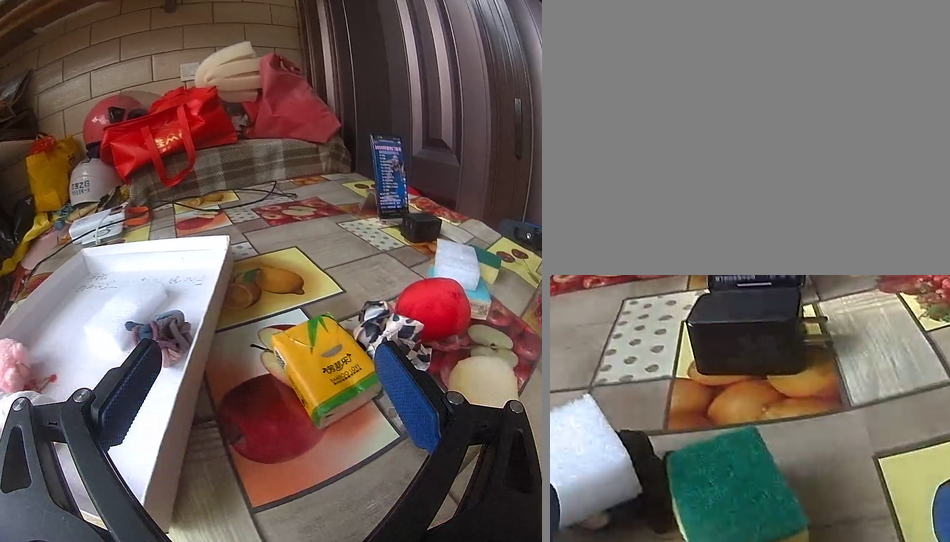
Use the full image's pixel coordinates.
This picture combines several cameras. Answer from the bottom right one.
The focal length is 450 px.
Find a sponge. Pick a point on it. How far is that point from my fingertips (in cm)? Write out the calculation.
Where the fingertips would meet: pixel (748, 475), depth ≈ 12.9 cm
Sponge: pixel (736, 504), depth ≈ 15.7 cm
Ahead = object depth - fingertip depth = 15.7 - 12.9 = 2.8 cm
Right of the fingertips ≈ -0.4 cm
Down from the fingertips ≈ 1.9 cm
Distance = sqrt(ahead^2 + right^2 + down^2) = sqrt(2.8^2 + (-0.4)^2 + 1.9^2) = 3.4 cm
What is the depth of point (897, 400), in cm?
22.7
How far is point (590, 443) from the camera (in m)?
0.169
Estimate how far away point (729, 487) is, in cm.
16.4
